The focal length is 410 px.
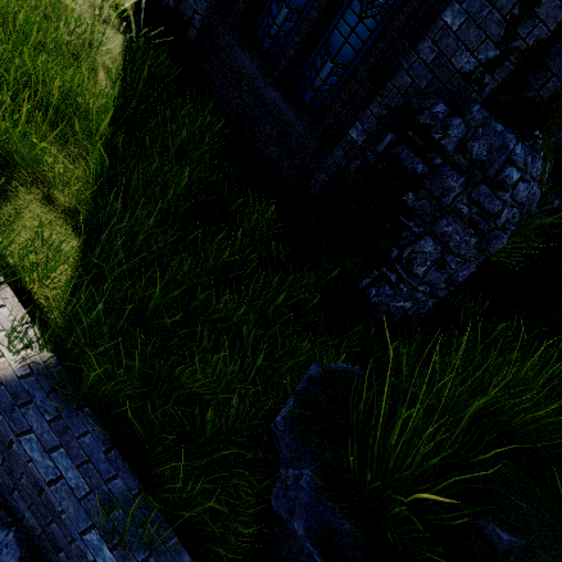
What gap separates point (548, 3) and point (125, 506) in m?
5.52

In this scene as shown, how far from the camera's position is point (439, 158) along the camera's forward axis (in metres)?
4.60

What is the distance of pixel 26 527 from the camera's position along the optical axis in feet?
9.98

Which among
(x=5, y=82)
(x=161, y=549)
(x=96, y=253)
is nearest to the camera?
(x=161, y=549)

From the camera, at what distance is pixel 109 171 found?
465cm

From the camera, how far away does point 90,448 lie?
9.28 ft

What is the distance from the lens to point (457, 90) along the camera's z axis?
15.2 feet

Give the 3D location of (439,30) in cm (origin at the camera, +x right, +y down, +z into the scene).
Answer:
(171, -262, 463)

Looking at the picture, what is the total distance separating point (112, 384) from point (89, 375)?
0.16m

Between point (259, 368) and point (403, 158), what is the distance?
289 centimetres

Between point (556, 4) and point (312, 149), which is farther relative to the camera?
point (312, 149)

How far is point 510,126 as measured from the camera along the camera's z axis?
4549mm

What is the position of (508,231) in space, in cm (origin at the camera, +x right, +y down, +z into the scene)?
(269, -55, 477)

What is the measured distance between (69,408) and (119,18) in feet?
20.2

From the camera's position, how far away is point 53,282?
357 cm

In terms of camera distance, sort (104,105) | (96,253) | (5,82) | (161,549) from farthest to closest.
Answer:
(104,105) → (5,82) → (96,253) → (161,549)

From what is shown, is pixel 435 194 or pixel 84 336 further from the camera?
pixel 435 194

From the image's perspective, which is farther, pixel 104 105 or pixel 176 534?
pixel 104 105

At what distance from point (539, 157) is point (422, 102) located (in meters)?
1.41

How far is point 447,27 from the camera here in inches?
181

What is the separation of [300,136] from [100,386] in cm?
439

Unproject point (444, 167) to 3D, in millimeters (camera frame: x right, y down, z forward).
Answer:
(1812, -1210, 4592)

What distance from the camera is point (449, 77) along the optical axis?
4.65m
